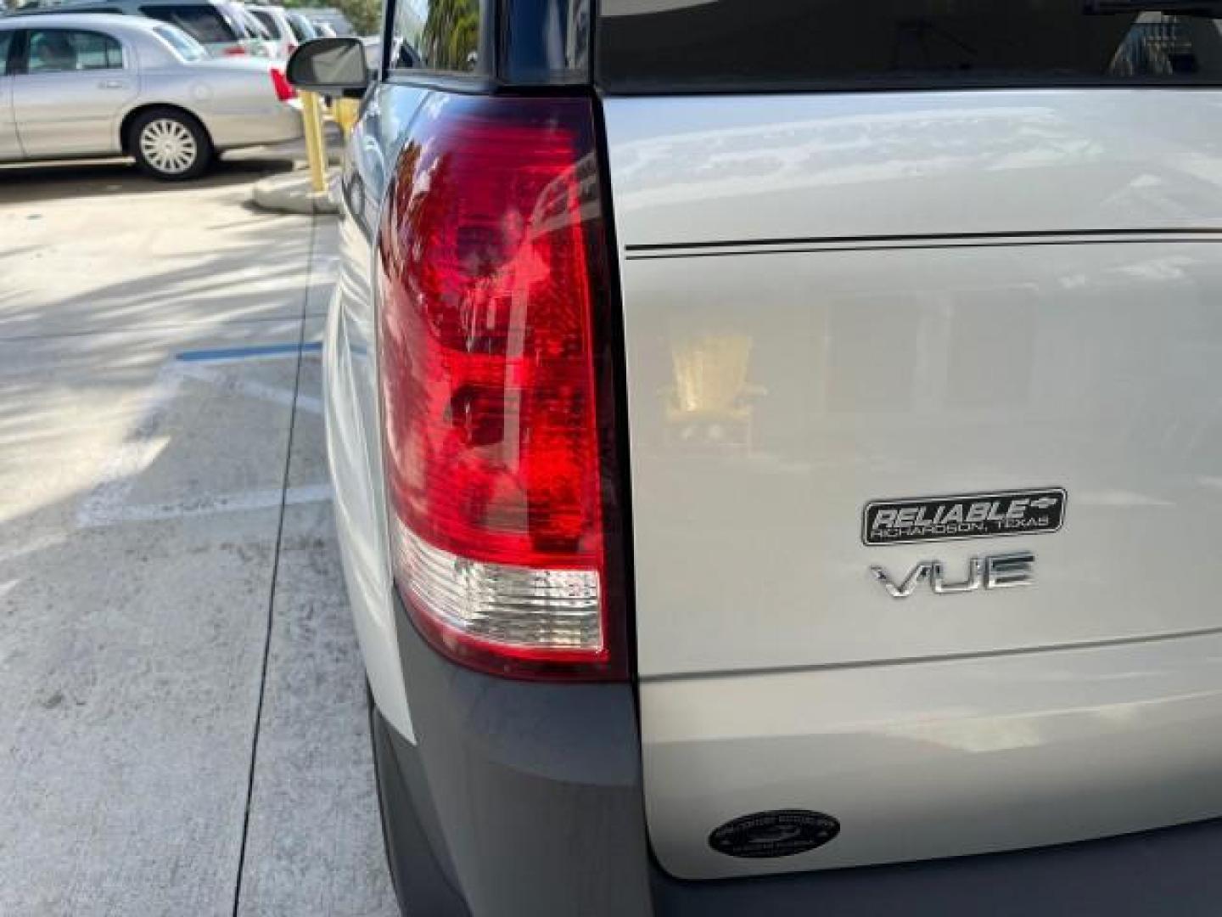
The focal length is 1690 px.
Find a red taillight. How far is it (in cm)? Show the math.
Pixel: (502, 390)
Endpoints: (488, 102), (517, 674)
Size in the image = sqrt((517 - 488)**2 + (674 - 102)**2) = 573 px
Physical size ~ 49.6 cm
Distance from the camera = focal length * physical size / size in the image = 1690 * 49.6 / 573 = 146.3 cm
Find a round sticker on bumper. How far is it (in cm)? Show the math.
Pixel: (774, 834)
Endpoints: (709, 841), (838, 825)
Size in the image = sqrt((838 - 709)**2 + (841 - 825)**2) = 130 px
Physical size ~ 11.9 cm
Distance from the camera = focal length * physical size / size in the image = 1690 * 11.9 / 130 = 154.7 cm
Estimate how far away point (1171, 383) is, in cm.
147.2
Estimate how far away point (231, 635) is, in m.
2.15
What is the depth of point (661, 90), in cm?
144.9
